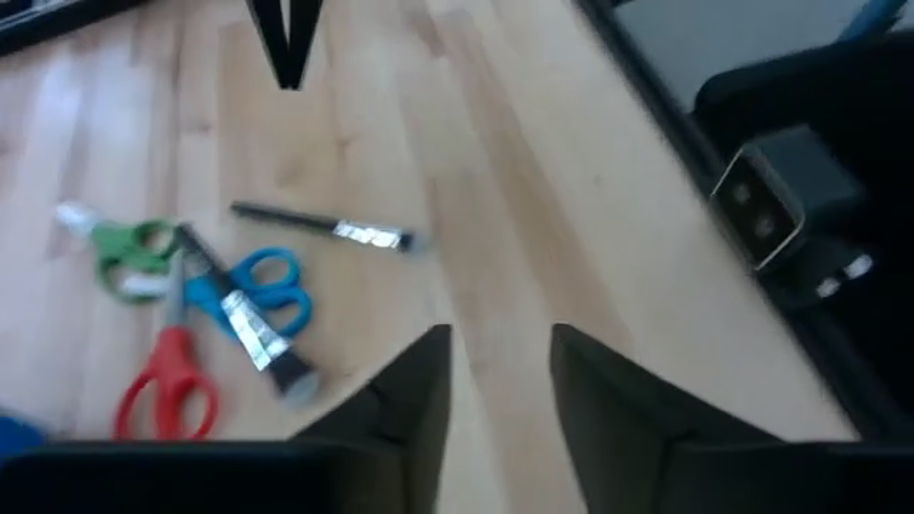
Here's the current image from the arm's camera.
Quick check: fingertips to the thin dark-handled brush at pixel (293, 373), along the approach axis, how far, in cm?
9.9 cm.
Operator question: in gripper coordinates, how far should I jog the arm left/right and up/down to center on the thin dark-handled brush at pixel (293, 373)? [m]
Left 0.094 m, down 0.075 m.
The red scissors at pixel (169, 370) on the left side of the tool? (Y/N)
Y.
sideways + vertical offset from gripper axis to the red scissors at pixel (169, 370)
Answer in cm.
Left 16.6 cm, down 8.3 cm.
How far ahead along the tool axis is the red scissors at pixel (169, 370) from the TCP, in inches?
4.4 in.
